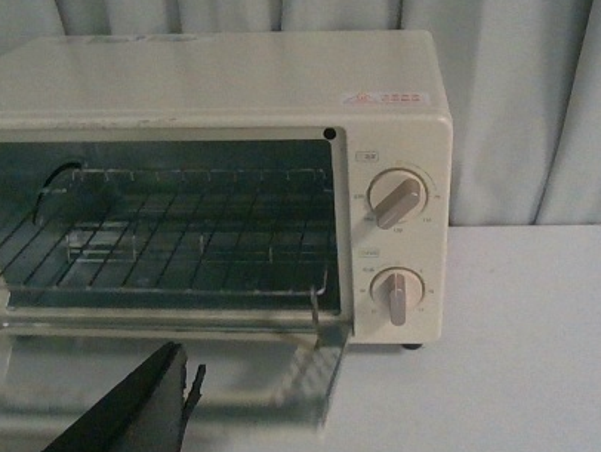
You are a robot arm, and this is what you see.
Prompt: In which direction and by how much should the end effector translate sideways to align with the oven at (231, 196) (inches)?
Response: left 4.7 inches

Prompt: how far the small sticker at (367, 97) from gripper fingers
Give it in inches.
Response: 10.6 inches

